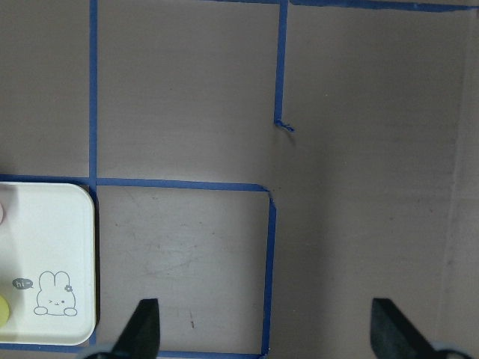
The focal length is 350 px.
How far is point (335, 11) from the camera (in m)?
0.441
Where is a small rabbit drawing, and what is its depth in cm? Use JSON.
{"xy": [55, 297], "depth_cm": 47.6}
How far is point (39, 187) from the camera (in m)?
0.460
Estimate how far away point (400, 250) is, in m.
0.472
